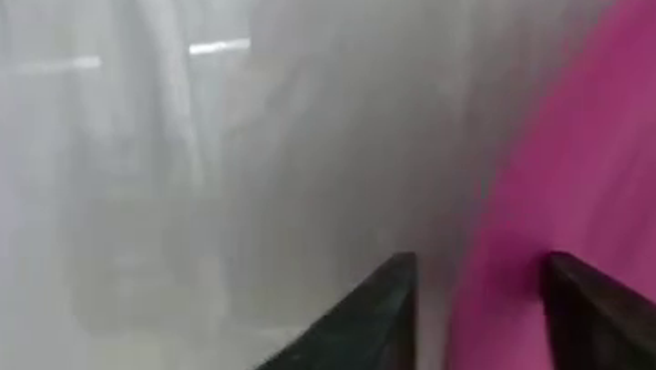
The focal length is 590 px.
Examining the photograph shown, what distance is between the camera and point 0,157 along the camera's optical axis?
0.422 feet

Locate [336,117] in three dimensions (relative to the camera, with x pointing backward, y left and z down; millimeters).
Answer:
(-121, -2, -14)

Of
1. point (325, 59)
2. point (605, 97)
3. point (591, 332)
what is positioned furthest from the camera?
point (325, 59)

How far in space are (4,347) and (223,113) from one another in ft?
0.228

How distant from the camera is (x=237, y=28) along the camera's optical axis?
118 mm

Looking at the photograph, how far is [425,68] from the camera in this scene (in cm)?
11.8

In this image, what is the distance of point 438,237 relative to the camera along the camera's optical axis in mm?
126

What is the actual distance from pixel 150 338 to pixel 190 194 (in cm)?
3.3

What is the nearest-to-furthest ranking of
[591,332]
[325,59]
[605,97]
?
[591,332], [605,97], [325,59]

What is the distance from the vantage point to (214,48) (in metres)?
0.119

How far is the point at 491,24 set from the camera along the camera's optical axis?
116 mm

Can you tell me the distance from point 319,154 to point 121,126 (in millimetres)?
40

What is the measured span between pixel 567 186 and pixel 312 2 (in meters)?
0.060

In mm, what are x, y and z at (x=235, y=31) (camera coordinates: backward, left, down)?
(-118, 17, -30)

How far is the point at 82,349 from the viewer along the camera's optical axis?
0.448 feet

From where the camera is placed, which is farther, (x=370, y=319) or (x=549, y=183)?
(x=549, y=183)

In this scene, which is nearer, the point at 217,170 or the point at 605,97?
the point at 605,97

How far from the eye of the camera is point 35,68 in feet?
0.408

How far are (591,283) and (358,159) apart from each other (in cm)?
5.6

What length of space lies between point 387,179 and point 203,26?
0.153ft

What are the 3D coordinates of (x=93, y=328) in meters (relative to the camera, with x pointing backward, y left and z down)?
(-0.136, 0.049, 0.031)

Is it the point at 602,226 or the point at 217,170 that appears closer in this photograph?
the point at 602,226

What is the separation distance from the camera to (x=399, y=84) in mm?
119
